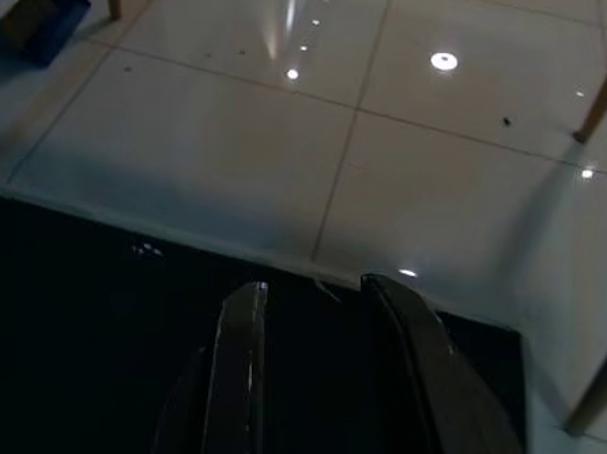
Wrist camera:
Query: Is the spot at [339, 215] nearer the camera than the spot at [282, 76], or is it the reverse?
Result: spot at [339, 215]
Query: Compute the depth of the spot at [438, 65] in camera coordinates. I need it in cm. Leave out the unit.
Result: 128.9
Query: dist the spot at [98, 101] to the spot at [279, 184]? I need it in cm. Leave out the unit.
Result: 41.0
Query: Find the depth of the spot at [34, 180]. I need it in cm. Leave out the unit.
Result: 95.7
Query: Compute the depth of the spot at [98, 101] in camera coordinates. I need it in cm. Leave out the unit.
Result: 109.2
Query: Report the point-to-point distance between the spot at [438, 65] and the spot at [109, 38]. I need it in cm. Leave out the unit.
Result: 74.2
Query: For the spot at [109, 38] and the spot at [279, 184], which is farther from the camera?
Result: spot at [109, 38]
